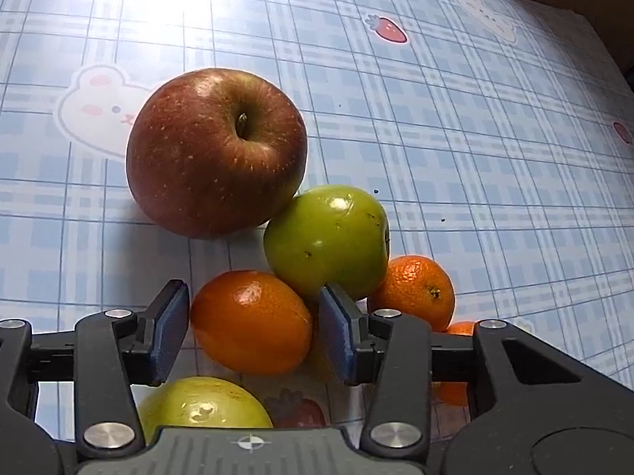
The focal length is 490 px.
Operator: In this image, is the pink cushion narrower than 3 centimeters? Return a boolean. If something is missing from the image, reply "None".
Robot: None
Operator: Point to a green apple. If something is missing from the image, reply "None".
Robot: 328,244
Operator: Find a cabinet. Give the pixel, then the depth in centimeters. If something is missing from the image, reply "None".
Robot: None
